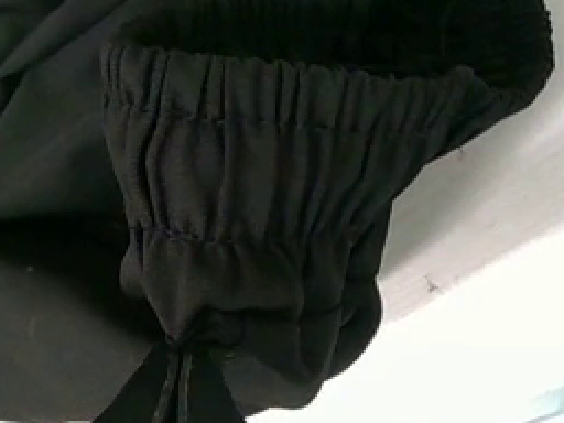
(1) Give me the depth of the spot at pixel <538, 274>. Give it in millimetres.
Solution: Somewhere near 252 millimetres.
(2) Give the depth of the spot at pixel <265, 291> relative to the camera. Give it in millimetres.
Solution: The spot at pixel <265, 291> sits about 151 millimetres away.
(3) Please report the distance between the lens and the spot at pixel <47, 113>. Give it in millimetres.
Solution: It's roughly 235 millimetres from the lens.
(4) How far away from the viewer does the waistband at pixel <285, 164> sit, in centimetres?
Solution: The depth is 14.5 centimetres.
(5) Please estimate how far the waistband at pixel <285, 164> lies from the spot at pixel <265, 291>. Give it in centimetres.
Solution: My estimate is 2.3 centimetres.
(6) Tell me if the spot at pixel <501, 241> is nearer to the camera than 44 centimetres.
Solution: Yes
